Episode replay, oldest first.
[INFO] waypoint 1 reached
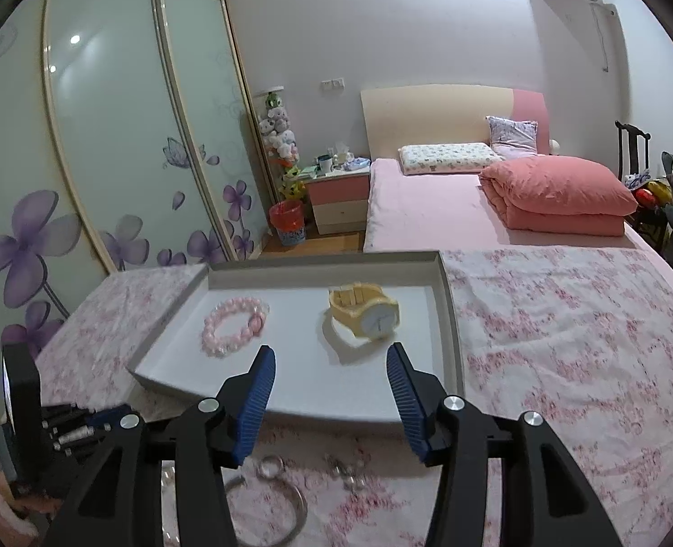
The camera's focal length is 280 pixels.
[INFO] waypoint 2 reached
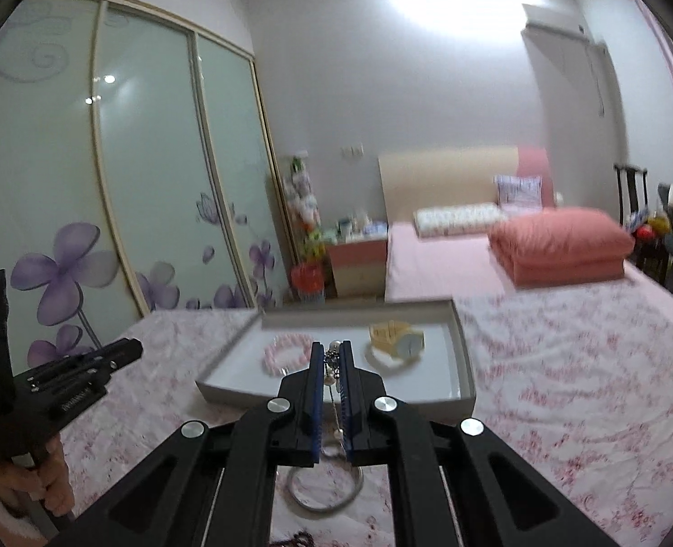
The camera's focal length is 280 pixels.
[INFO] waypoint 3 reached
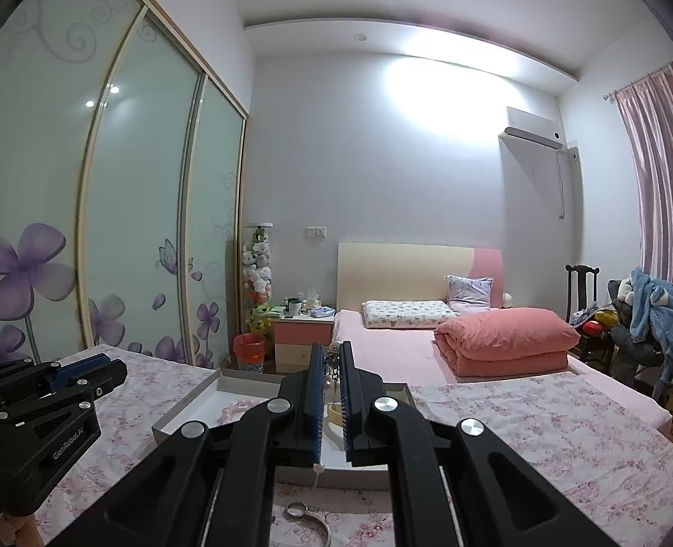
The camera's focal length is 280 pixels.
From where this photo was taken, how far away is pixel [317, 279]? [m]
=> Maybe 2.37 meters.
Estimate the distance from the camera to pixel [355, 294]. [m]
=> I'd estimate 2.29 meters.
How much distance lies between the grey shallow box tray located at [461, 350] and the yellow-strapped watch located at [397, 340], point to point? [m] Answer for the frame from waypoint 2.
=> Roughly 0.08 meters in a straight line.
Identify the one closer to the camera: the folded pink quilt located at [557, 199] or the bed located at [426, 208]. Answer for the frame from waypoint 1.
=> The folded pink quilt is closest.
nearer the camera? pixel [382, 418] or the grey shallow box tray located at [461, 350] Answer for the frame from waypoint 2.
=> Pretty sure it's pixel [382, 418].
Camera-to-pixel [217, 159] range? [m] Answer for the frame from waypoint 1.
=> Its depth is about 1.57 meters.
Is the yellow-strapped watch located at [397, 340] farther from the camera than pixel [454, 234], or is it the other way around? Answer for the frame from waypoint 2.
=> Pixel [454, 234], it's more distant.
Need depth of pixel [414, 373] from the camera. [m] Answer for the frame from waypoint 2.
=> Looks like 0.31 meters.
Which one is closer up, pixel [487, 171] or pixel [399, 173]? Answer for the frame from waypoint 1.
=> That's pixel [487, 171].
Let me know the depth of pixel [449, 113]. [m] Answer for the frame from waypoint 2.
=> About 1.85 meters.
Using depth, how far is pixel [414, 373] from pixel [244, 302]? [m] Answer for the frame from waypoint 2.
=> 1.62 meters or so.
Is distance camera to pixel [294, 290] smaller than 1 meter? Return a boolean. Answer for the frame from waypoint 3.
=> False
